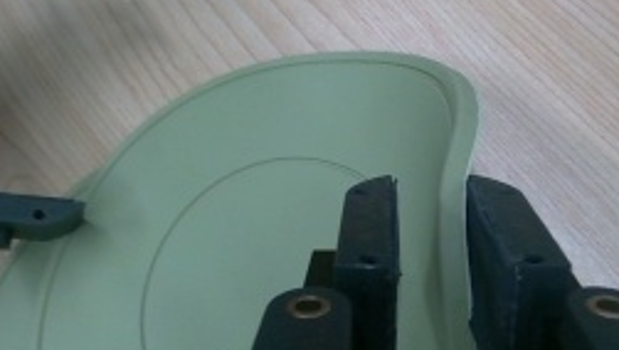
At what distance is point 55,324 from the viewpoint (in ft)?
0.580

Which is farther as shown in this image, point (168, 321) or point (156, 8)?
point (156, 8)

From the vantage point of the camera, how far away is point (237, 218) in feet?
0.553

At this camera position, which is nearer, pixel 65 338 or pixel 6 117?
pixel 65 338

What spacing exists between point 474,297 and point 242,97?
0.117 meters

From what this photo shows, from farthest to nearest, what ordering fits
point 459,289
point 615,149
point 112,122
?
1. point 112,122
2. point 615,149
3. point 459,289

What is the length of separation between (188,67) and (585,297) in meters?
0.181

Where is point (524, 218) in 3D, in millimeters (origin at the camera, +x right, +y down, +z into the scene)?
(35, 7, 84)

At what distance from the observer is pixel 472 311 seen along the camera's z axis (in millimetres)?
89

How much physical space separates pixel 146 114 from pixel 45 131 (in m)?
0.045

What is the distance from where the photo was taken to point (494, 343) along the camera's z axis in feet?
0.257

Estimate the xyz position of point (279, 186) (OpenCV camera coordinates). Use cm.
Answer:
(-0.8, 0.3, 16.7)

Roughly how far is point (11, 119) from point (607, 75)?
22.9 centimetres

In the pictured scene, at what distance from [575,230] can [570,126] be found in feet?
0.110

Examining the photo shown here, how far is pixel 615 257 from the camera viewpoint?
141 millimetres

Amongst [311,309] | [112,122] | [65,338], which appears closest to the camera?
[311,309]

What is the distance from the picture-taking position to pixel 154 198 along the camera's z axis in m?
0.182

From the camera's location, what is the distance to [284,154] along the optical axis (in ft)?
0.561

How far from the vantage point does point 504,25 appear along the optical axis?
0.587 ft

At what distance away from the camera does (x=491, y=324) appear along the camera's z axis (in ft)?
0.260

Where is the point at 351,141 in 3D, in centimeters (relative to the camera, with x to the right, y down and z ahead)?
(1.3, -1.0, 16.5)

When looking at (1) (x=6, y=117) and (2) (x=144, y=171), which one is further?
(1) (x=6, y=117)
